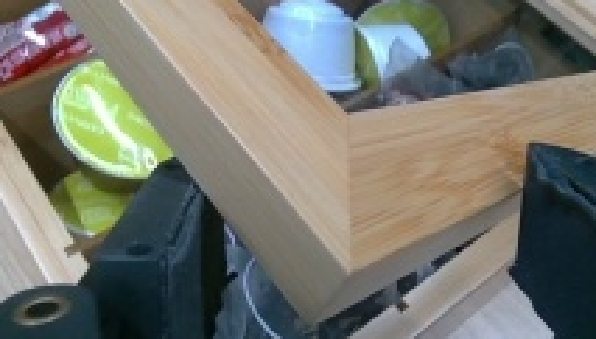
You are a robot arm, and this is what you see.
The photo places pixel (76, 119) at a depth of 0.21 m.
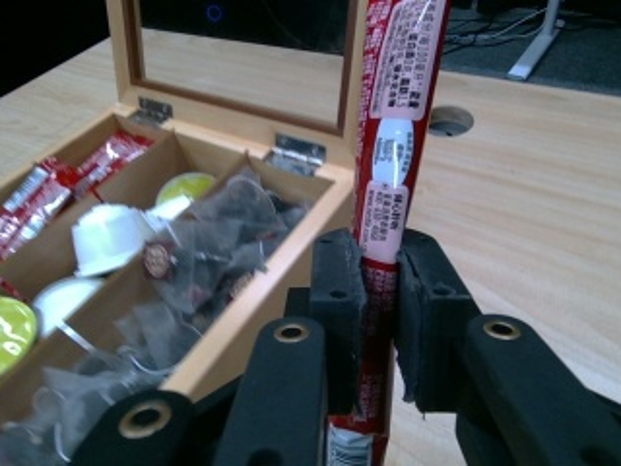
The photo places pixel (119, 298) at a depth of 0.22 m.
